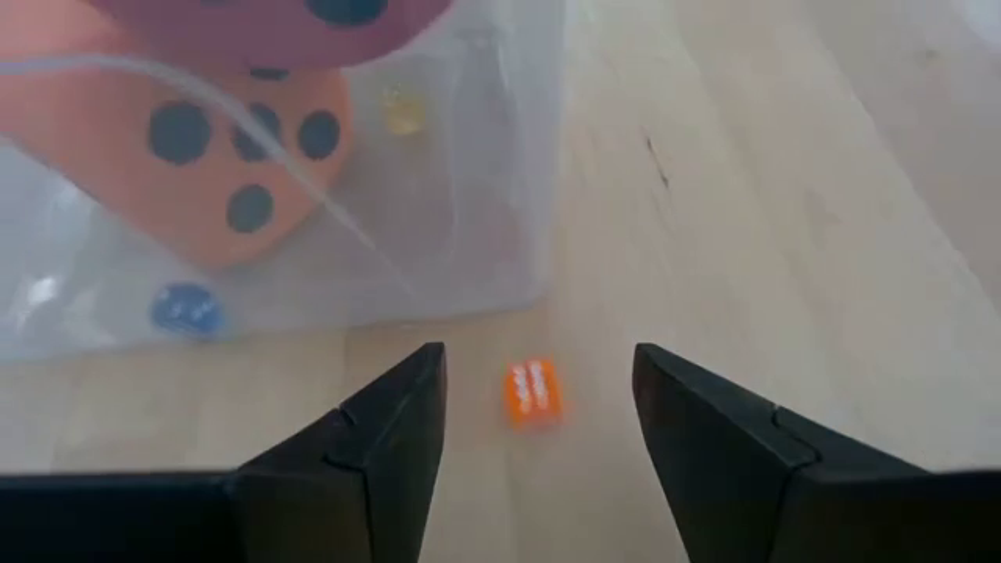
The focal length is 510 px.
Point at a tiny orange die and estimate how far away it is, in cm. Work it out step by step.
Location: (532, 390)
Edges: (526, 360), (538, 426)
Apparent span = √((538 − 526)² + (426 − 360)²) = 67 px
True span ≈ 1.9 cm
Distance = focal length × true span ÷ apparent span = 510 × 1.9 ÷ 67 = 14.5 cm
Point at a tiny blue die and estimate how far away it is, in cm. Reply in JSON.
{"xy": [185, 310], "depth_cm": 17.8}
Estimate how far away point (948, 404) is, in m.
0.132
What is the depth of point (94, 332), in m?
0.180
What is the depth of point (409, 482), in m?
0.077
